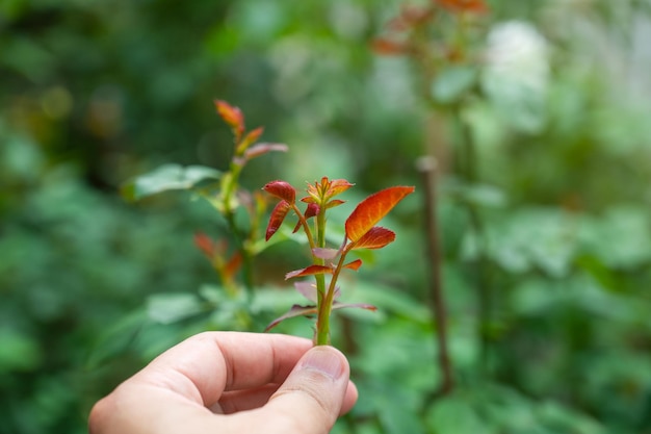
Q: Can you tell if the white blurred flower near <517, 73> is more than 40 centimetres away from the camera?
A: yes
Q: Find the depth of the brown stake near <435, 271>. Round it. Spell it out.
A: ninety-one centimetres
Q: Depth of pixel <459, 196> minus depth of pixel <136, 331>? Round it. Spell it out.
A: twenty-two centimetres
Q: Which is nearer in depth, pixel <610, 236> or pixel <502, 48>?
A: pixel <502, 48>
